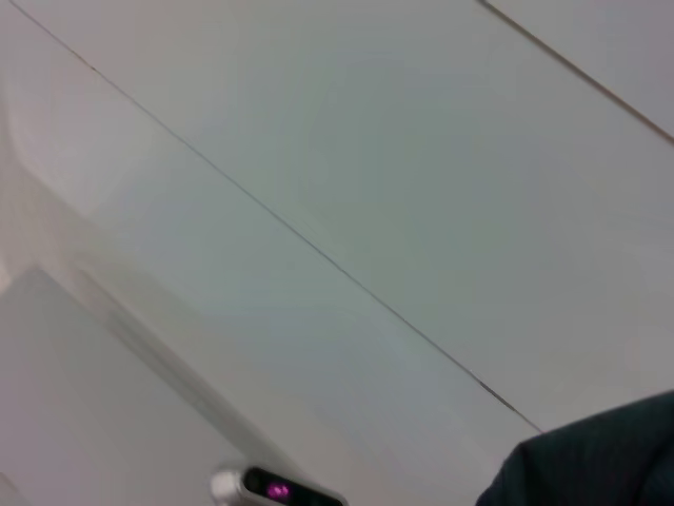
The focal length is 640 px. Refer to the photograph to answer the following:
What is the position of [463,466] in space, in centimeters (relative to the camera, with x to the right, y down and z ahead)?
(15.9, 28.1, 85.4)

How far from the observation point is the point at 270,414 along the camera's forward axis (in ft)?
3.986

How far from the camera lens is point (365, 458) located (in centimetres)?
104.8

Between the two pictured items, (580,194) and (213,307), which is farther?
(213,307)

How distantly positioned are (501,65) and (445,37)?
1.88 inches

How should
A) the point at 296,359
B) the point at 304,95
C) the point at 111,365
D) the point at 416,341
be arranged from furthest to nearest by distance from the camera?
the point at 111,365 → the point at 296,359 → the point at 416,341 → the point at 304,95

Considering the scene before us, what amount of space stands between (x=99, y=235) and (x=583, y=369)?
86.3 centimetres

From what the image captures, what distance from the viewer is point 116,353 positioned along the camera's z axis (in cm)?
144.8

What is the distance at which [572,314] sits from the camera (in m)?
0.579

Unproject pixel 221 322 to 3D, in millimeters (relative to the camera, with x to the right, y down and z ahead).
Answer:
(-204, 111, 1061)

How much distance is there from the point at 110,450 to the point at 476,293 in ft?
3.490

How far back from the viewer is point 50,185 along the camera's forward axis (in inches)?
44.04

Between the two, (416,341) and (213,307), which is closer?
(416,341)

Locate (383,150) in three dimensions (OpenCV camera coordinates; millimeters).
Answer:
(37, -97, 587)

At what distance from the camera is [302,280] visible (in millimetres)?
815

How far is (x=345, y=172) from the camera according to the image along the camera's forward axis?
0.635m

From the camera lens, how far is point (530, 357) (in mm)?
646

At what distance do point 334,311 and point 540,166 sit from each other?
0.380 meters

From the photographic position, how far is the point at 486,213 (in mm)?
564

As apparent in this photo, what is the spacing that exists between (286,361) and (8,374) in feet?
2.557

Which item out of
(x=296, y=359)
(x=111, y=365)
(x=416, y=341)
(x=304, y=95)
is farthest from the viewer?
(x=111, y=365)

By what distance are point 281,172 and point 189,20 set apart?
176 millimetres
